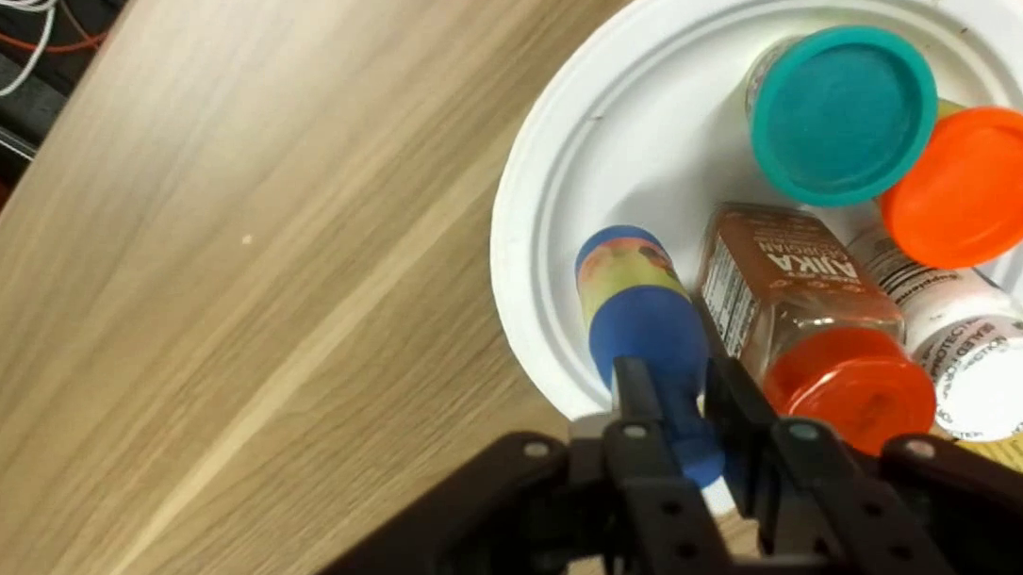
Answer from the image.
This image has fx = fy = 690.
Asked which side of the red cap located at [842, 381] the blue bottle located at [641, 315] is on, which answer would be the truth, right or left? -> left
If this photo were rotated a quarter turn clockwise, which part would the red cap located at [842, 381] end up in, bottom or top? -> bottom
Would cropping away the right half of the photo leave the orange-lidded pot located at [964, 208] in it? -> no
